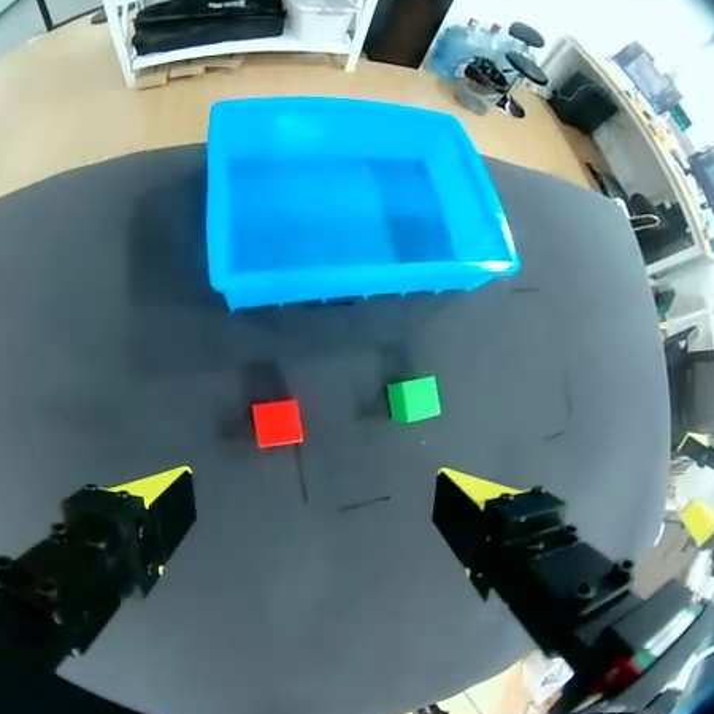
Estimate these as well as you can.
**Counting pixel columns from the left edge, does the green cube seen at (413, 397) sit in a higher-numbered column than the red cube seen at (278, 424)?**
yes

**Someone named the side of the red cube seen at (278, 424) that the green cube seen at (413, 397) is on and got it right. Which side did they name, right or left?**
right

